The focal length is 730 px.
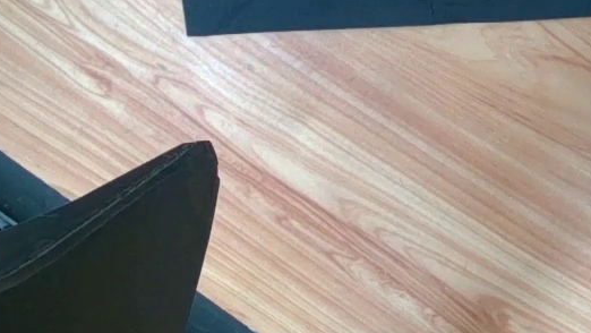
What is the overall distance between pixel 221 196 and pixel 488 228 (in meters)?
0.122

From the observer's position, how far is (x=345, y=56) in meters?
0.316

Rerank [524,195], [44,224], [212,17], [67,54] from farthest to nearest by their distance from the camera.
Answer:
[67,54] > [212,17] > [524,195] > [44,224]

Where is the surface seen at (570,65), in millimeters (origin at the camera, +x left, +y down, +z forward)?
(-113, -41, 287)

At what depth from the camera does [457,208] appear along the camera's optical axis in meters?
0.315

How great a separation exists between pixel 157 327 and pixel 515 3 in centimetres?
21.5

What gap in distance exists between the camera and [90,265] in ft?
0.344

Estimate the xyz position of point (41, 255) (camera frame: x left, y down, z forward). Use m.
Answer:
(0.030, 0.010, 0.098)

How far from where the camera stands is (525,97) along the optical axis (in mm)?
296

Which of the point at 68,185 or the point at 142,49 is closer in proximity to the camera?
the point at 142,49

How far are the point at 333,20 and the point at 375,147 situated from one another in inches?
2.29

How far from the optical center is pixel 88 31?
350 millimetres

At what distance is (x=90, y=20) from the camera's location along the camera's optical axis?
0.349 meters

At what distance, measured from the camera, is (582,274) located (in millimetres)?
305

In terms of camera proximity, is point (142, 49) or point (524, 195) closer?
point (524, 195)

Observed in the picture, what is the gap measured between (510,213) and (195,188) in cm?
19.8

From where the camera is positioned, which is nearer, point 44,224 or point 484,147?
point 44,224

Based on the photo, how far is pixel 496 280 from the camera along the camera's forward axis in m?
0.317

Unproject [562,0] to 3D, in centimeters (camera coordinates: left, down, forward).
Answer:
(-10.9, -6.7, 28.1)

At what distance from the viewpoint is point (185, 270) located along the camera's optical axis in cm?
14.2

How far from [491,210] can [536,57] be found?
2.71 inches

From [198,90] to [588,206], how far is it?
0.179m

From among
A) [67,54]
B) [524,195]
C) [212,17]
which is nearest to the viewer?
[524,195]
